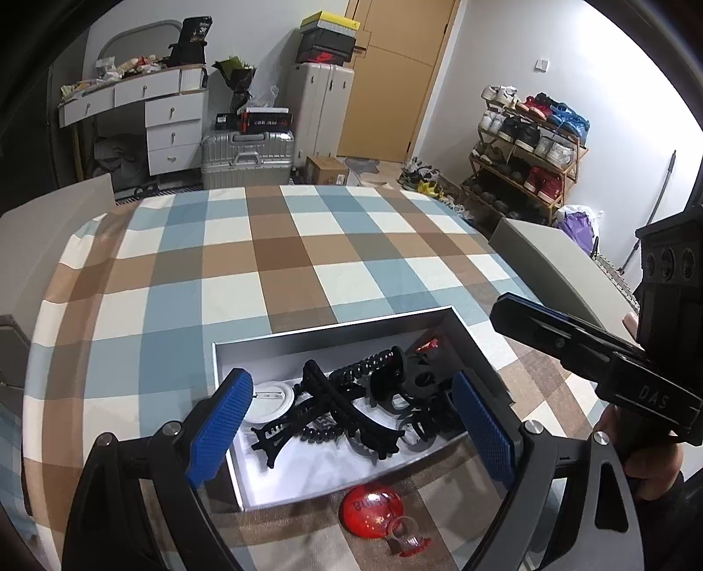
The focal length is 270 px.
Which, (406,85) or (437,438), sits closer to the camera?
(437,438)

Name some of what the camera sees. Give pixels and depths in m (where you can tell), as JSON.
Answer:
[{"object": "white badge", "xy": [270, 402], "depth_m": 0.173}, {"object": "small red ring", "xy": [407, 543]}]

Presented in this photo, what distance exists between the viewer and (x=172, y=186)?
123.6cm

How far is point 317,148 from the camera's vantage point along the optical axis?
1406 mm

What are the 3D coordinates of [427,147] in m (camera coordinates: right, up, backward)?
(0.675, 1.374, -2.087)

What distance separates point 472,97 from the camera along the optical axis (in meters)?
1.484

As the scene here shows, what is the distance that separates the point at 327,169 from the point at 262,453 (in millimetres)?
1373

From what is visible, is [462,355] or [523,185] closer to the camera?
[462,355]

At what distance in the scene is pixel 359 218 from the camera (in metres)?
0.413

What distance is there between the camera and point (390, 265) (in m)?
0.341

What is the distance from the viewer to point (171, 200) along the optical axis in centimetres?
35.3

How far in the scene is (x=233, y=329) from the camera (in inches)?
8.82

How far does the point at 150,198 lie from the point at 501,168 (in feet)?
5.288

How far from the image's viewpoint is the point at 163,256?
0.869 feet

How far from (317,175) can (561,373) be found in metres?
1.358

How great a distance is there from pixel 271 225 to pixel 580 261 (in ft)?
2.149

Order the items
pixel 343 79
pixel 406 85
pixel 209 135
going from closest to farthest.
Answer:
pixel 209 135
pixel 343 79
pixel 406 85

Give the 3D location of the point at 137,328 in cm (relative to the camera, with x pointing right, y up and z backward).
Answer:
(-20.1, -2.7, -19.4)
